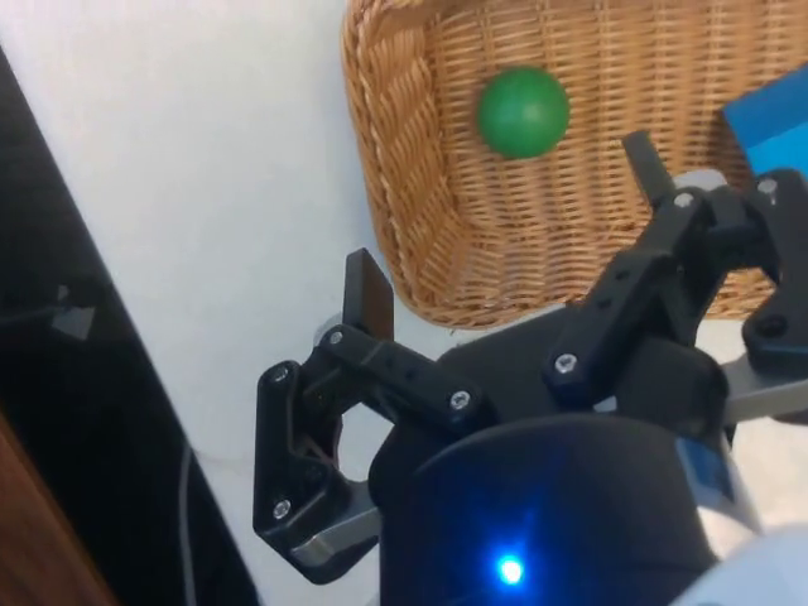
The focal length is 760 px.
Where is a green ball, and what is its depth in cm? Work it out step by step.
Position in the image: (522, 111)
Opposite edges: (476, 112), (568, 112)
Size in pixels = 568 - 476 = 92 px
Real size: about 4.4 cm
Distance = focal length * real size / size in pixels = 760 * 4.4 / 92 = 36.3 cm
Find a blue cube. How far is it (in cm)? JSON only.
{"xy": [778, 114], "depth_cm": 34.7}
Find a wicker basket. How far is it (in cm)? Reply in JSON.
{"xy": [417, 191], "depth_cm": 40.8}
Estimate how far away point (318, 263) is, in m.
0.494
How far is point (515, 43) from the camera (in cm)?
37.9
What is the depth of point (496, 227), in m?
0.443
